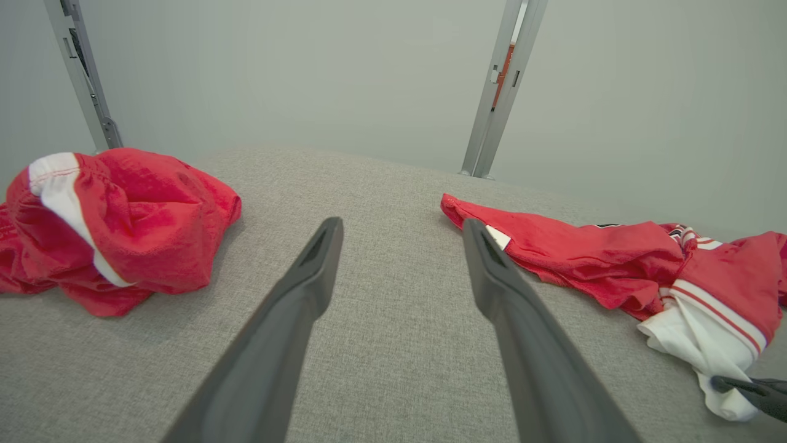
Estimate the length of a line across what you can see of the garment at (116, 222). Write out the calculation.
Real size ≈ 12.0 cm
Opposite edges: (94, 314), (135, 149)
Size in pixels = √((135 - 94)² + (314 - 149)²) = 170 px
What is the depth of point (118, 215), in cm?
17.5
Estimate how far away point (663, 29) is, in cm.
59.5
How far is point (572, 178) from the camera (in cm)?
78.6
